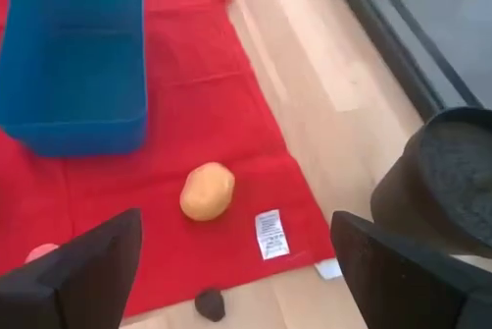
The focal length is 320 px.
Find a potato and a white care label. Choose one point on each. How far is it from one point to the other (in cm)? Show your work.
Potato: pixel (209, 185), depth ≈ 27.4 cm
White care label: pixel (270, 234), depth ≈ 29.0 cm
Offset across the image ≈ 7.2 cm
Depth offset = 29.0 − 27.4 = 1.6 cm
Total distance = √(offset across the image² + depth offset²) = √(7.2² + 1.6²) = 7.4 cm
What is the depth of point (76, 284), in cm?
6.5
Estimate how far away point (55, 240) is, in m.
0.274
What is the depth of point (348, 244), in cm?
9.5
